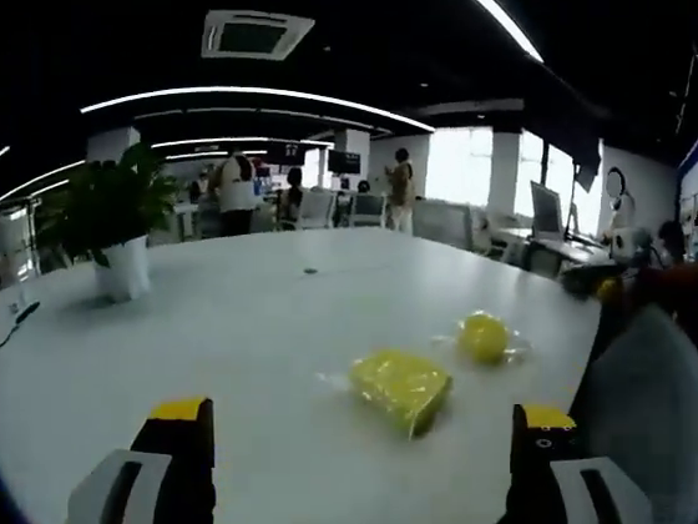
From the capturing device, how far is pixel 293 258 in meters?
0.748

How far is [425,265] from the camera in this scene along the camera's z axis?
77.0 centimetres

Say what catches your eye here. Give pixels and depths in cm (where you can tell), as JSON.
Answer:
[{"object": "yellow ball", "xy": [482, 334], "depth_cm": 33.1}, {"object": "plant", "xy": [112, 203]}, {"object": "bench", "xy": [263, 317], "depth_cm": 41.3}, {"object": "yellow rectangular silicone block", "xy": [401, 387], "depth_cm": 22.9}, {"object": "white pot", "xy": [125, 267]}]

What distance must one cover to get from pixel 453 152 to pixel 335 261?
5.158 meters

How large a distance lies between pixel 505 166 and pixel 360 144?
11.289ft

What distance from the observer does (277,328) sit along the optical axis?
385 millimetres

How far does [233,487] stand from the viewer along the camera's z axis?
0.136m

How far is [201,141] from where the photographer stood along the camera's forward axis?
16.790 ft

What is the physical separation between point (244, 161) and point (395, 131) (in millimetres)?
4622

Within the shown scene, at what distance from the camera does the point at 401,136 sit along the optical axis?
597.5 centimetres

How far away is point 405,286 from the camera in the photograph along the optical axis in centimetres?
59.2

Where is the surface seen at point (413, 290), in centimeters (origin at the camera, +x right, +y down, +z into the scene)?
(14.2, 6.2, 56.9)

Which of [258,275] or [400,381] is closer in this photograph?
[400,381]

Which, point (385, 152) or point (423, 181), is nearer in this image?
point (423, 181)

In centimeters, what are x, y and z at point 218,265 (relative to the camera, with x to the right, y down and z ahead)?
(-35.2, 0.4, 65.2)

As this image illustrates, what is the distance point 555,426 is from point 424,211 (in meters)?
1.636

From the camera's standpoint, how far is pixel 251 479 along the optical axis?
0.482 ft
